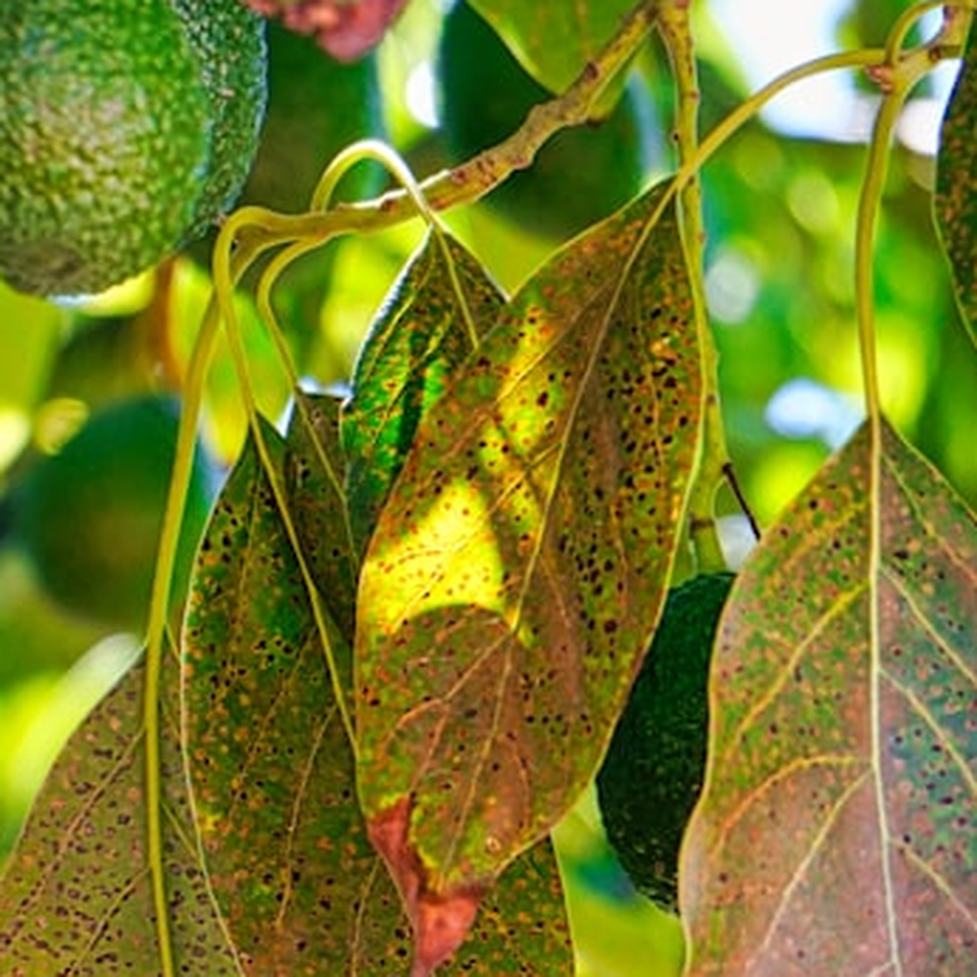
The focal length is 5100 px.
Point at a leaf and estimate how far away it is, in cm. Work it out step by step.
Pixel: (529, 566)
Edge pixels: (416, 972), (659, 187)
Span in pixels = √((659 - 416)² + (972 - 187)²) = 822 px
Physical span ≈ 18.4 cm
Depth = focal length × physical span / span in pixels = 5100 × 18.4 / 822 = 114.2 cm
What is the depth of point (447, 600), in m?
1.14
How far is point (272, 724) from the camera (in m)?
1.20
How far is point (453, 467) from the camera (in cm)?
116.3
